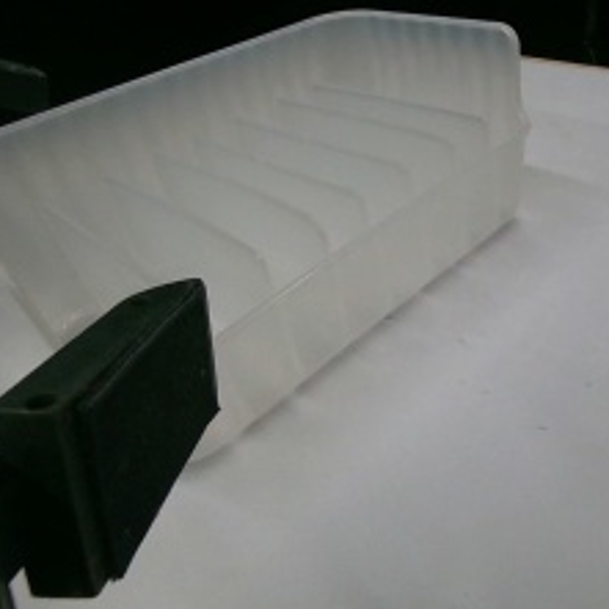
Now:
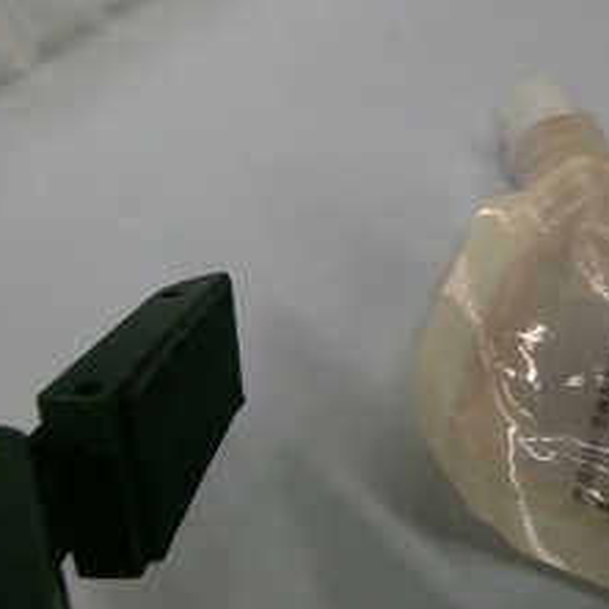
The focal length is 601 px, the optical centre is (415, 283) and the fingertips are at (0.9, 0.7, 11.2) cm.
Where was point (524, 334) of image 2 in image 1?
out of view
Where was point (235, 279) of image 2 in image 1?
out of view
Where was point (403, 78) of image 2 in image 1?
[554, 473]
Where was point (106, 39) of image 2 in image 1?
[295, 415]
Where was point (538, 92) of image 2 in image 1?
out of view
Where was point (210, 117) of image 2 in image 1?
[389, 506]
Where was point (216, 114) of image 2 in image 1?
[394, 503]
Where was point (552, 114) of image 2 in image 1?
out of view
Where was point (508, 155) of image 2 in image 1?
out of view
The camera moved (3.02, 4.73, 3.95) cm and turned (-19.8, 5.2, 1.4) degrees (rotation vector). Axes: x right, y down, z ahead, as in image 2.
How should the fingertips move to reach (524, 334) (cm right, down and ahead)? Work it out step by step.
In image 1: out of view, so can't triangulate
Depth by eye ≈ 10.8 cm
Right of the camera = (x - centre x) * depth / focal length = (524 - 415) * 10.8 / 601 = 2.0 cm
Down from the camera = (y - centre y) * depth / focal length = (334 - 283) * 10.8 / 601 = 0.9 cm
From the fingertips = (right, down, depth) - fingertips = (2.0, 0.9, 10.8) - (0.9, 0.7, 11.2) = (1.1, 0.2, -0.4) cm
Would the fingertips close on that exact spot? yes
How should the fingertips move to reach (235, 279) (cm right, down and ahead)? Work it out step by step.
In image 1: out of view, so can't triangulate
Depth by eye ≈ 13.2 cm
Right of the camera = (x - centre x) * depth / focal length = (235 - 415) * 13.2 / 601 = -4.0 cm
Down from the camera = (y - centre y) * depth / focal length = (279 - 283) * 13.2 / 601 = -0.1 cm
From the fingertips = (right, down, depth) - fingertips = (-4.0, -0.1, 13.2) - (0.9, 0.7, 11.2) = (-4.9, -0.8, 2.0) cm
Would the fingertips close on that exact spot? no
